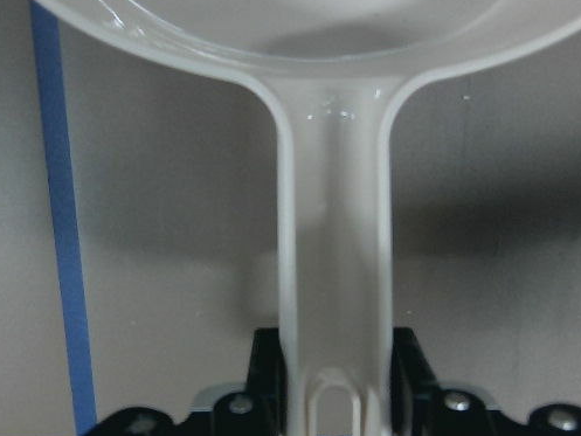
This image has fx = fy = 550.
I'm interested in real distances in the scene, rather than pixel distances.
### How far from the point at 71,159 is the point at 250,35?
approximately 0.085m

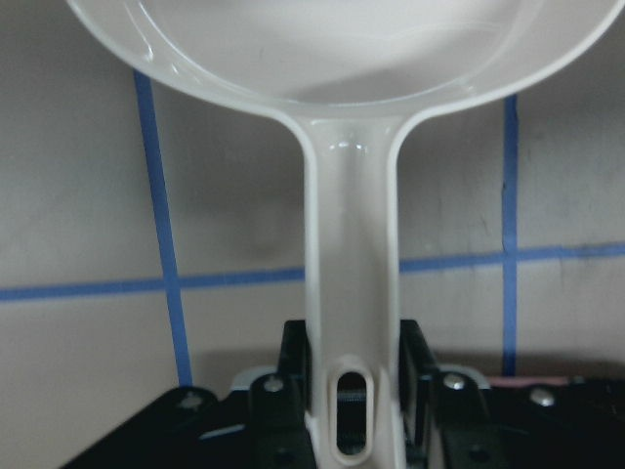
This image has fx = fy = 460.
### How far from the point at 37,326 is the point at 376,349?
approximately 0.277m

